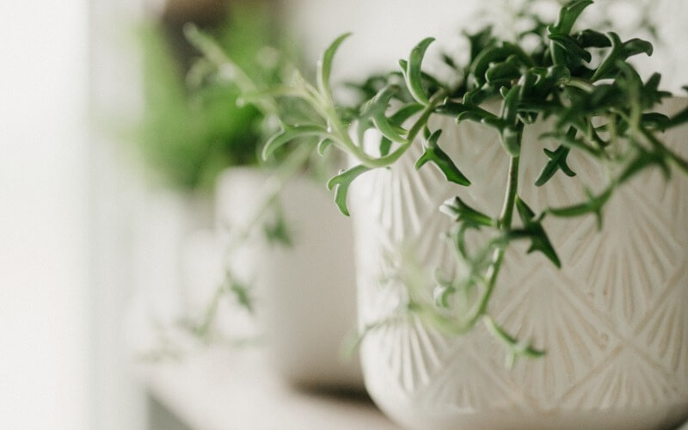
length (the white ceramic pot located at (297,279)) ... 113 millimeters
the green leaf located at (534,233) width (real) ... 8 millimeters
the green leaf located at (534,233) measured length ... 23 millimeters
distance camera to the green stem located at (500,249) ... 277 millimeters
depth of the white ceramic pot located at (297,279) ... 469 millimeters
